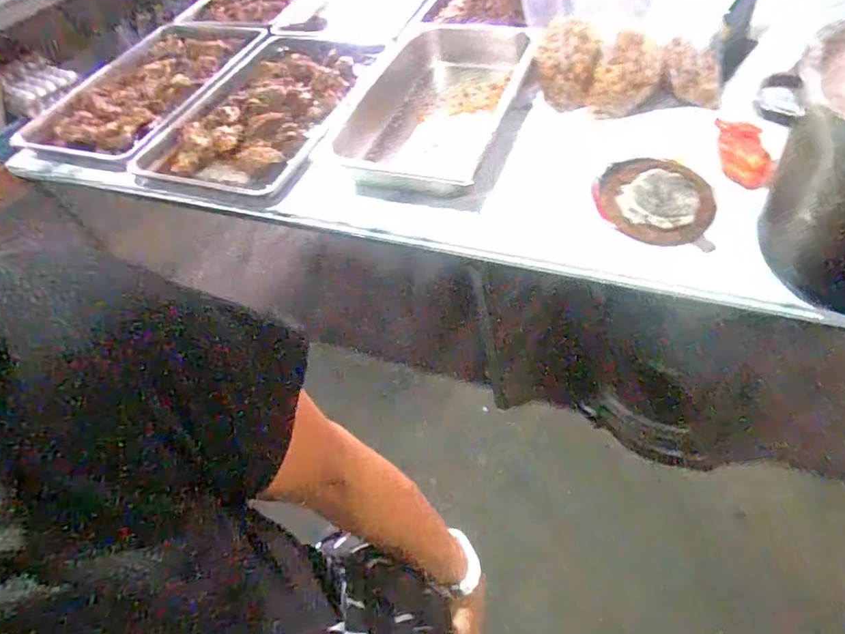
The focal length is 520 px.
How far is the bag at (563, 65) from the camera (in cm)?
108.7
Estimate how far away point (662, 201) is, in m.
0.883
